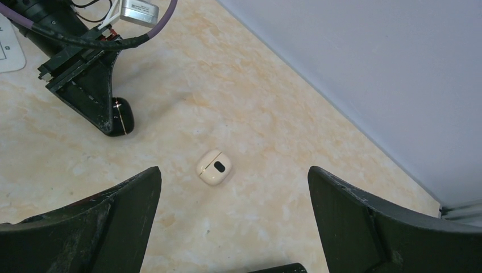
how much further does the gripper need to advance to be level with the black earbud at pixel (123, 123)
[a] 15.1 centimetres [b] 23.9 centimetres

[a]

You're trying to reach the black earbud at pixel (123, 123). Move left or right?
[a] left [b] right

[a]

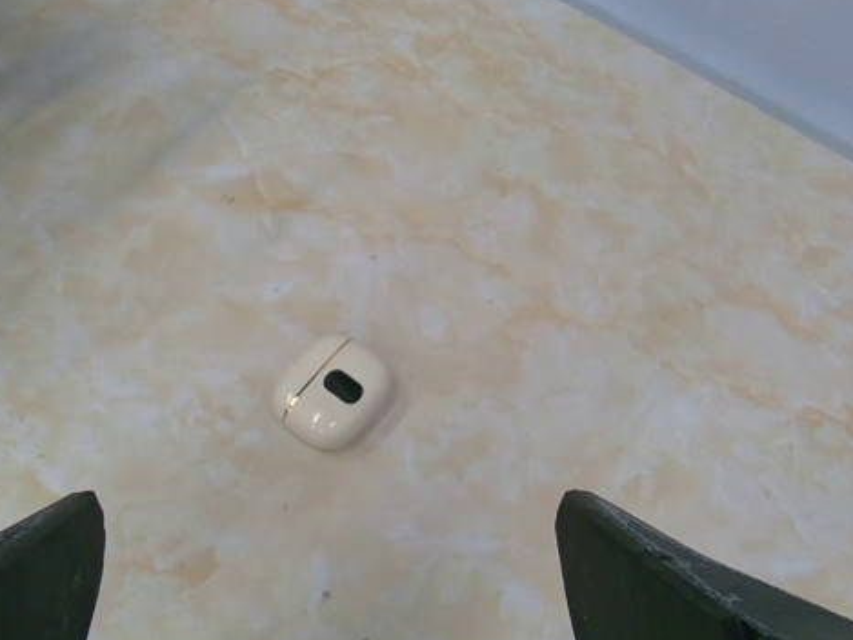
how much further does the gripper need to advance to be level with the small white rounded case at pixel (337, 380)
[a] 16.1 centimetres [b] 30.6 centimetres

[a]

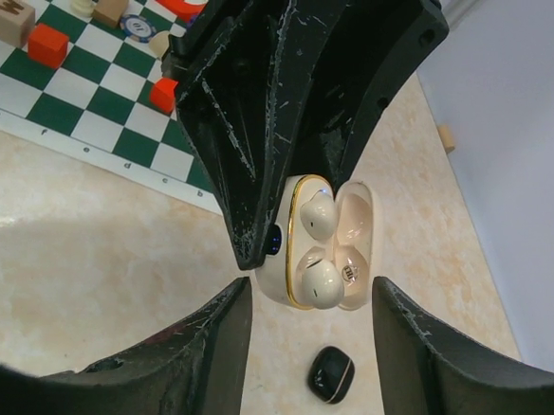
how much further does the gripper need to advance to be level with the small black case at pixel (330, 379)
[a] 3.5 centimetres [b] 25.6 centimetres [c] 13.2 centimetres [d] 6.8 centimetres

[d]

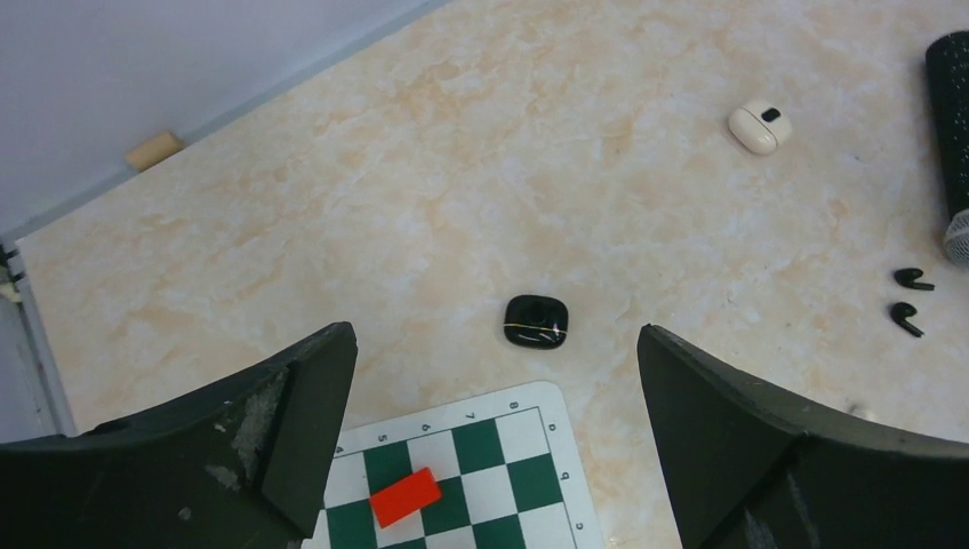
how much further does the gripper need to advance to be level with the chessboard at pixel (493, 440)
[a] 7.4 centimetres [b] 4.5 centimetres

[a]

